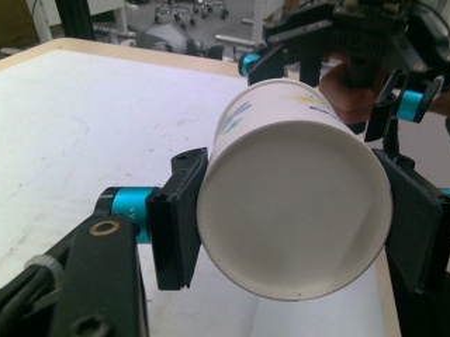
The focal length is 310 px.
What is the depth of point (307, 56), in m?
0.205
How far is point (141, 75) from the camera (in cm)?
46.9
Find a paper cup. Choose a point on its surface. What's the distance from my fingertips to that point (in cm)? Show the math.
Where the fingertips would meet: pixel (289, 185), depth: about 11.2 cm
Paper cup: pixel (296, 200), depth: about 8.0 cm
Forward = object depth - fingertip depth = 8.0 - 11.2 = -3.2 cm
Right of the fingertips: about -0.1 cm
Down from the fingertips: about 0.2 cm
Total distance = sqrt(forward^2 + right^2 + down^2) = sqrt((-3.2)^2 + (-0.1)^2 + 0.2^2) = 3.2 cm
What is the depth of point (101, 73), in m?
0.460
